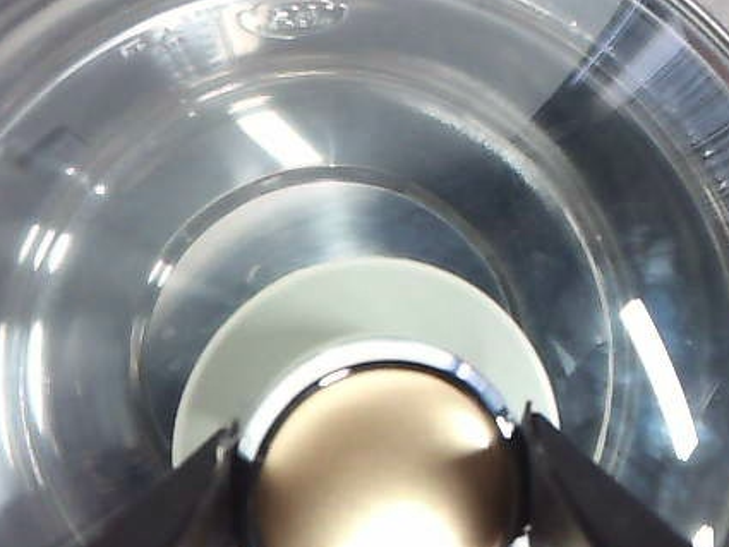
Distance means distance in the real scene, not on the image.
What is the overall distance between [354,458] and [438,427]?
1.3 cm

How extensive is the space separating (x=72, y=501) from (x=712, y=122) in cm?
20.2

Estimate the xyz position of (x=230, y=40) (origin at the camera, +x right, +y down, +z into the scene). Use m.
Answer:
(-0.033, -0.058, 0.193)

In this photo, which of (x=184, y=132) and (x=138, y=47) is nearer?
(x=138, y=47)

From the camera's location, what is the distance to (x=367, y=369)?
11.7 centimetres

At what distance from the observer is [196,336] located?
10.31 inches

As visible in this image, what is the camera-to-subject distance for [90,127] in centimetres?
19.4

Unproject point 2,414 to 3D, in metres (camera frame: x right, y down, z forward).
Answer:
(-0.094, 0.037, 0.208)

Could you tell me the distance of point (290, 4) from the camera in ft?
0.62

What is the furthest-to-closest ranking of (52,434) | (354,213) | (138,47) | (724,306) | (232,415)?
(354,213) → (52,434) → (724,306) → (138,47) → (232,415)

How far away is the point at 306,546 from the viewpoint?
111 mm

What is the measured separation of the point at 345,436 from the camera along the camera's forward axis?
11.5 cm

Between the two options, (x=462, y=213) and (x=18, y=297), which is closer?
(x=18, y=297)

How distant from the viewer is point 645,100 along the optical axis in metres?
0.20

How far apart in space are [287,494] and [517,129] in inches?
6.59

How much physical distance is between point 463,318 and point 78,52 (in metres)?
0.11

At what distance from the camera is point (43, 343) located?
22.3 centimetres

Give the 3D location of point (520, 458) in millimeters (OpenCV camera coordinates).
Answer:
(22, 26, 108)

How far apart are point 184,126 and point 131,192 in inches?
1.06

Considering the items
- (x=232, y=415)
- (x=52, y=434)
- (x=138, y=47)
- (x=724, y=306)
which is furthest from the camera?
(x=52, y=434)

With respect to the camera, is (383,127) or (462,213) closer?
(383,127)

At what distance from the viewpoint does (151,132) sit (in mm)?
208

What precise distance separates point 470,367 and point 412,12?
0.352 feet
